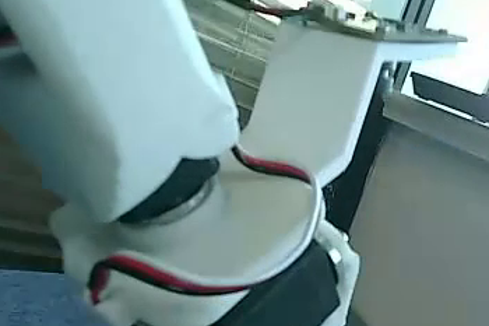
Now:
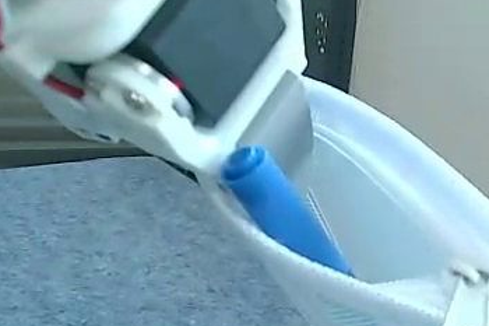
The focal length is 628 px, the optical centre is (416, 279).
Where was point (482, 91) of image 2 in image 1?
[466, 286]
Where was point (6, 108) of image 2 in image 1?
[7, 208]
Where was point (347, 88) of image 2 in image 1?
hidden
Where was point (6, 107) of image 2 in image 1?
[8, 206]
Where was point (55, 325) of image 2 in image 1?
out of view
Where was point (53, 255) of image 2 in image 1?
out of view
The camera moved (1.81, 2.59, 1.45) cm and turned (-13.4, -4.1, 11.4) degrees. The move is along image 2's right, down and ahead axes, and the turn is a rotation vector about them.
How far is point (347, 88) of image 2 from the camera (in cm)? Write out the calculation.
Same point in image 1: hidden, so can't triangulate
Depth by eye ≈ 79.0 cm
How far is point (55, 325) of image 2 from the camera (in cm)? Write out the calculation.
Same point in image 1: out of view, so can't triangulate
Depth by eye ≈ 35.8 cm
